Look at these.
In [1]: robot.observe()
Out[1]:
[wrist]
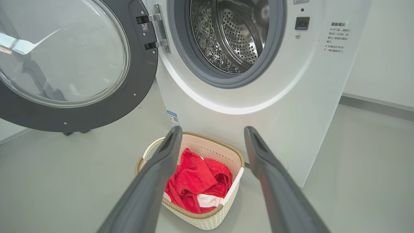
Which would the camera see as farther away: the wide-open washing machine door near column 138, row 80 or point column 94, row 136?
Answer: Point column 94, row 136, by depth.
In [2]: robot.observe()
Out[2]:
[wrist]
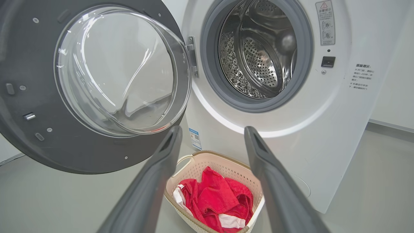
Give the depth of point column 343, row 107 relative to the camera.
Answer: Somewhere near 32.0 cm.
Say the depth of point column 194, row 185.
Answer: It's roughly 52.0 cm from the lens.
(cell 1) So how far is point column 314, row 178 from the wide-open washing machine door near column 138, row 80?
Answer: About 67.1 cm, straight-line.
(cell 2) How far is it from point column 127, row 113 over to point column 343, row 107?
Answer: About 45.9 cm, straight-line.
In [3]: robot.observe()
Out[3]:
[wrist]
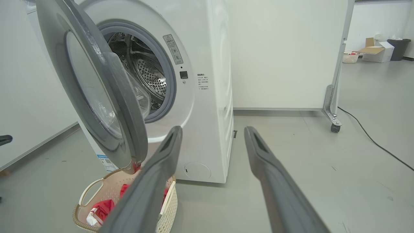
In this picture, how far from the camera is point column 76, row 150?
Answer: It's roughly 106.4 cm from the lens.
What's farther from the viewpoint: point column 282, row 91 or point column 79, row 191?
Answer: I'd go with point column 282, row 91.
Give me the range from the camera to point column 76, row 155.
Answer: Roughly 101.8 cm from the viewpoint.
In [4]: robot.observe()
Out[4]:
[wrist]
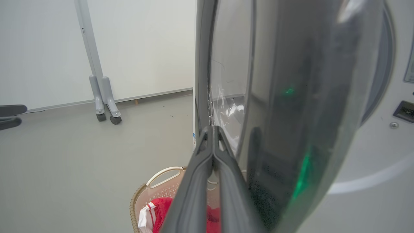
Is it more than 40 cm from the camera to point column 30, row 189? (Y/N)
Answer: Y
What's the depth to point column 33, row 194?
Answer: I'd say 54.0 cm.
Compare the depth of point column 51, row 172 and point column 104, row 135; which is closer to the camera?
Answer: Pretty sure it's point column 51, row 172.
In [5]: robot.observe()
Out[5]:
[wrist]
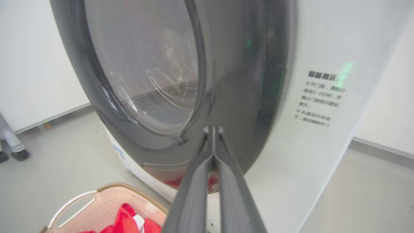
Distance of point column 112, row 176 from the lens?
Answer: Approximately 63.3 cm.
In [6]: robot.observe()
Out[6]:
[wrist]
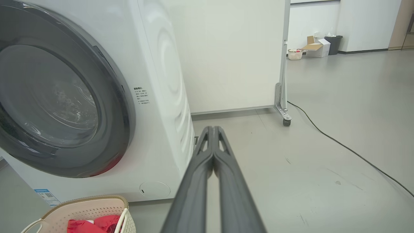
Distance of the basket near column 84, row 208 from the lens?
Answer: 52.1 cm.
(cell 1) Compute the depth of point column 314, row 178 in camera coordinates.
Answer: I'd estimate 53.6 cm.
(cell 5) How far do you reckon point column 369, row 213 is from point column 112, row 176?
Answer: It comes to 88.8 cm.
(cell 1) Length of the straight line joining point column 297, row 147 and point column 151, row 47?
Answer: Roughly 51.8 cm in a straight line.
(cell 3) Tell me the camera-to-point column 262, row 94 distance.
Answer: The depth is 104.0 cm.
